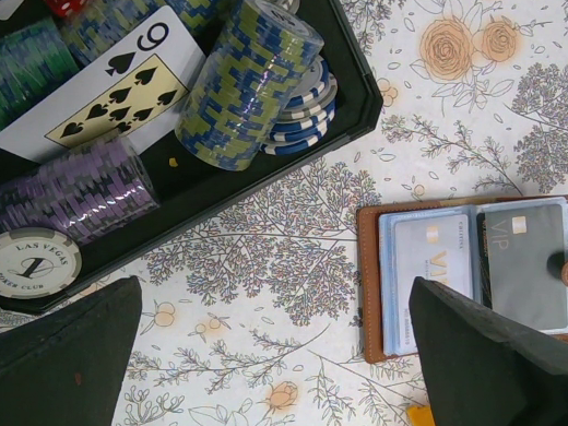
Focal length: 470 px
[request] Who's closer to the camera, the surface at x=197, y=373 or the surface at x=423, y=291?
[reply] the surface at x=423, y=291
[request] Okay, the surface at x=475, y=93 versus the surface at x=186, y=208: which one's closer to the camera?
[reply] the surface at x=186, y=208
[request] So how far away from us is the surface at x=119, y=128 in this picture? Measure in cm.
[reply] approx. 21.5 cm
[request] Tell me how far into the scene the surface at x=481, y=234 sits, measured from the camera. Measure in cm.
[reply] approx. 31.2 cm
[request] Please report the distance between the lens and the surface at x=320, y=357. Measure in cm.
[reply] approx. 30.4 cm
